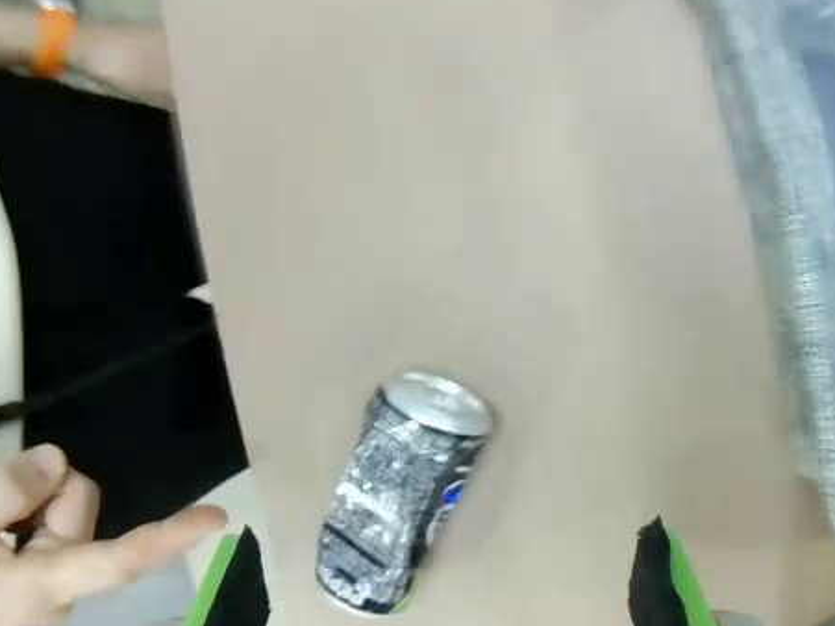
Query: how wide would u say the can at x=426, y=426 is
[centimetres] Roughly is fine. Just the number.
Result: 5
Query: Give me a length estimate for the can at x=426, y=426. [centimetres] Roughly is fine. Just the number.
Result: 12
